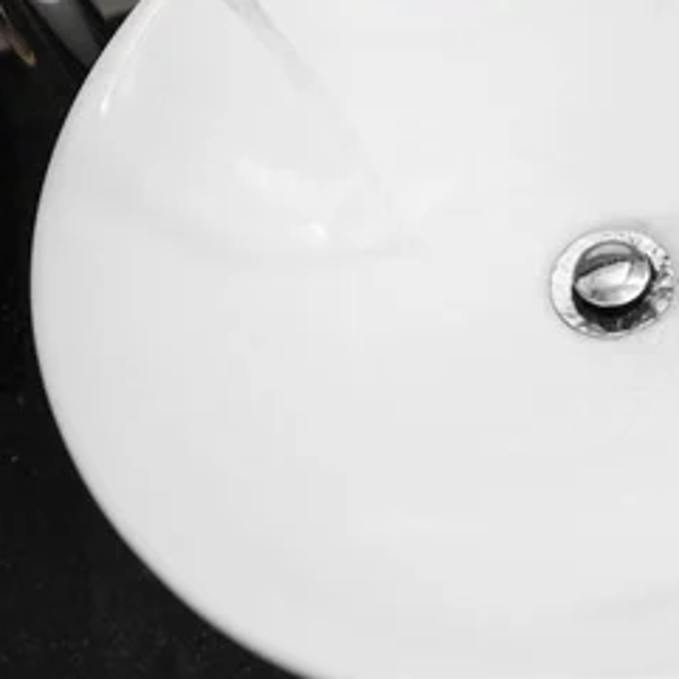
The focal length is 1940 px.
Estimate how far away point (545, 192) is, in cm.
94.0
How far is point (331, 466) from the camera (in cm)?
81.9
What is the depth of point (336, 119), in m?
0.922
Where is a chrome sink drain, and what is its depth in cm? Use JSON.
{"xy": [612, 283], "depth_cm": 89.6}
